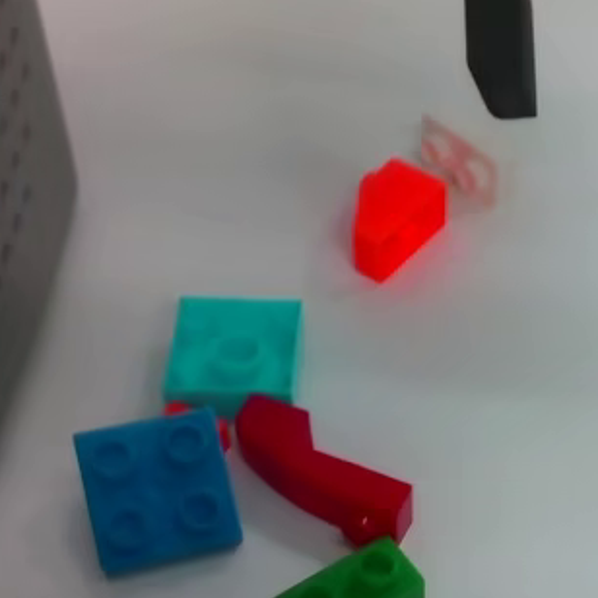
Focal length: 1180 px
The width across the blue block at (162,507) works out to 2.9 centimetres.
